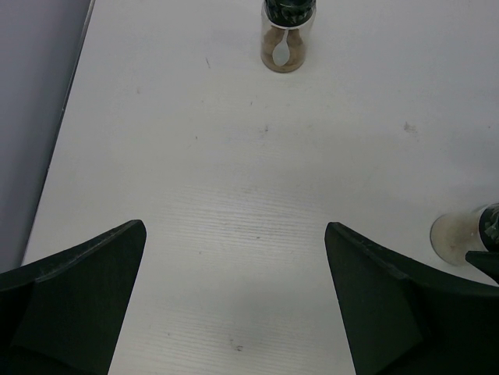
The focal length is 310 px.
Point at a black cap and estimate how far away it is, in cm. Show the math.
Location: (286, 13)
Edge pixels: (267, 13), (313, 13)
Size in pixels = 313 - 267 = 46 px
Physical size ≈ 5.2 cm
Depth = focal length · physical size / size in pixels = 310 · 5.2 / 46 = 35.0 cm
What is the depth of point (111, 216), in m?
0.392
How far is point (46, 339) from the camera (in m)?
0.078
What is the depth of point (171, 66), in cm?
43.9
